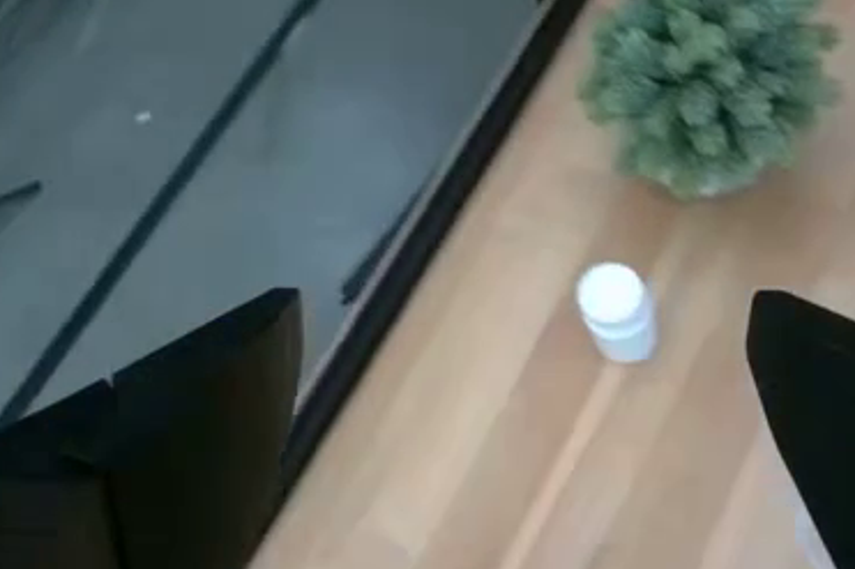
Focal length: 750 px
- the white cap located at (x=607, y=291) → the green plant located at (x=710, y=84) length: 5 inches
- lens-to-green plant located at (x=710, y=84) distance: 16 inches
